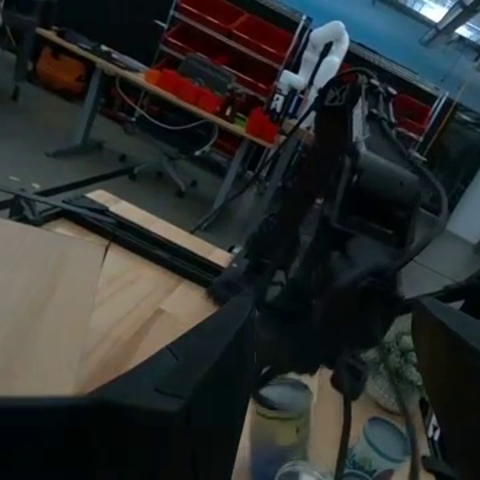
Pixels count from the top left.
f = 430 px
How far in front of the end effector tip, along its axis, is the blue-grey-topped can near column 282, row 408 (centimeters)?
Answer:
26.0 centimeters
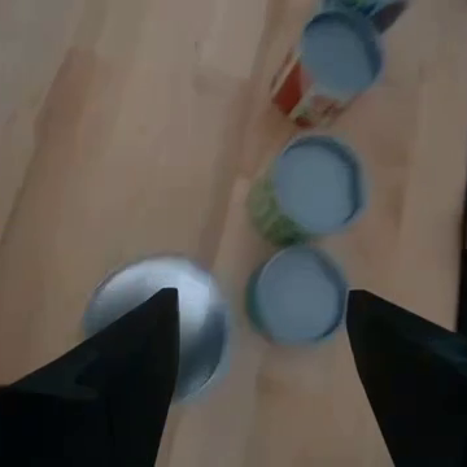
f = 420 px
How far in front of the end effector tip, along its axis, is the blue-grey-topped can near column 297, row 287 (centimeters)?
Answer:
15.6 centimeters
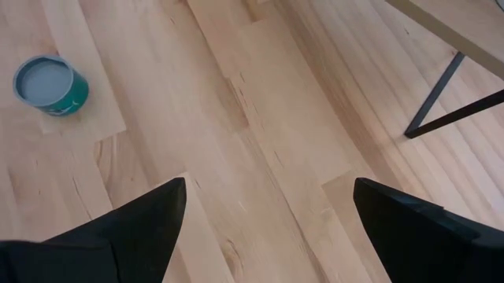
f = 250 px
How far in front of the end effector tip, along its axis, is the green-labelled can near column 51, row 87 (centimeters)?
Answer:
19.9 centimeters
